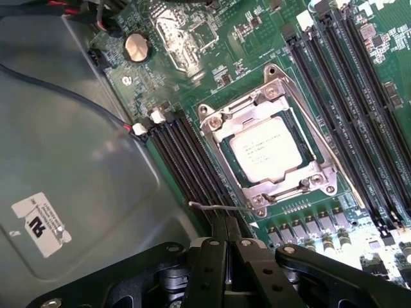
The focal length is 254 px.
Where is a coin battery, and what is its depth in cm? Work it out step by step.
Pixel: (135, 47)
Edges: (131, 35), (144, 60)
Apparent span = sqrt((144 - 131)**2 + (60 - 35)**2) = 28 px
Physical span ~ 2.2 cm
Depth = focal length * physical span / apparent span = 254 * 2.2 / 28 = 20.0 cm
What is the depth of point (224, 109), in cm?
18.7
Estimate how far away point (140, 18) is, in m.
0.191
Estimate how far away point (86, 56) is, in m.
0.206
